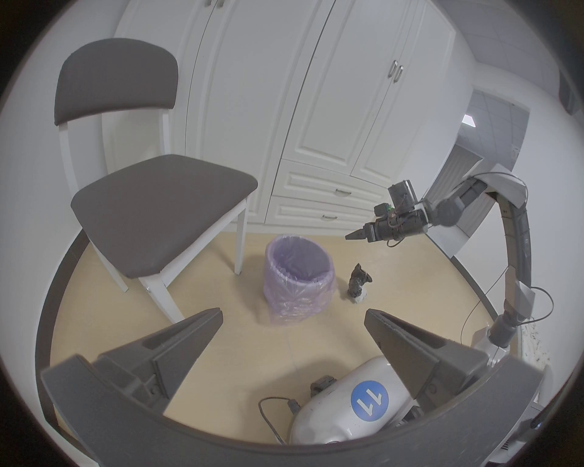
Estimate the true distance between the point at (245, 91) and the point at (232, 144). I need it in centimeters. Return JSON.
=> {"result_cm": 21.2}
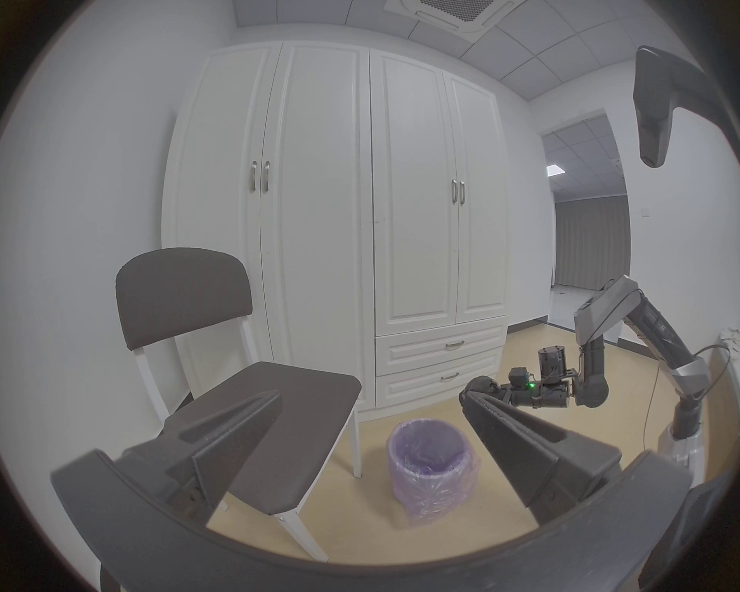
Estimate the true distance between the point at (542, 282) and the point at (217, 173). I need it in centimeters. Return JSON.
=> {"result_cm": 287.9}
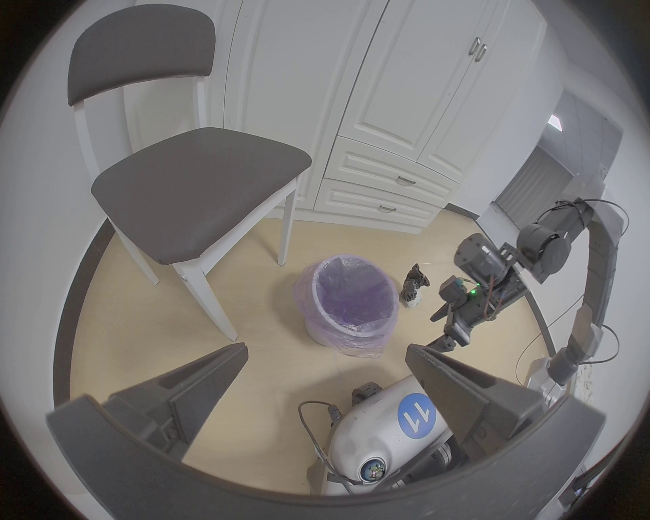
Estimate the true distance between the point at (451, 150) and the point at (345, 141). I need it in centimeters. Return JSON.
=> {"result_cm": 53.9}
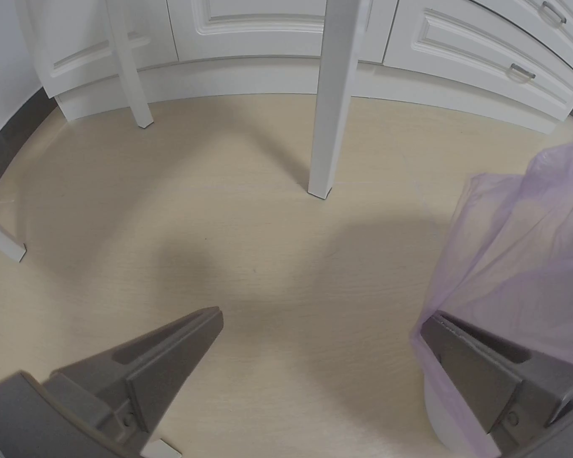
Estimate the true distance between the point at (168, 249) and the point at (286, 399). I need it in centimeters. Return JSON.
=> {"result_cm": 19.3}
